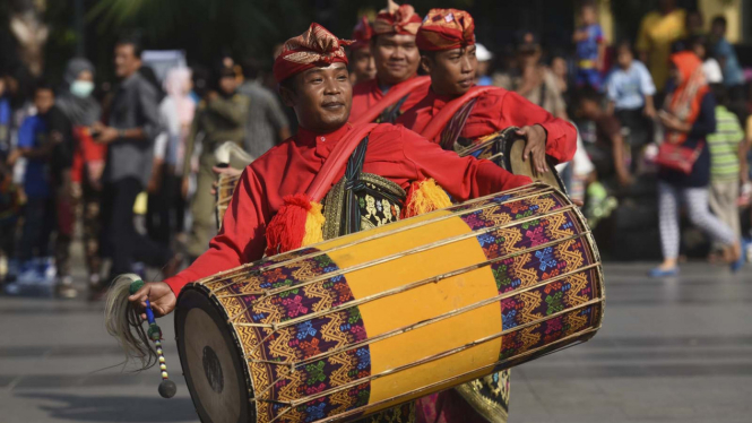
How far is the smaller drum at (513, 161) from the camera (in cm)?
817.2
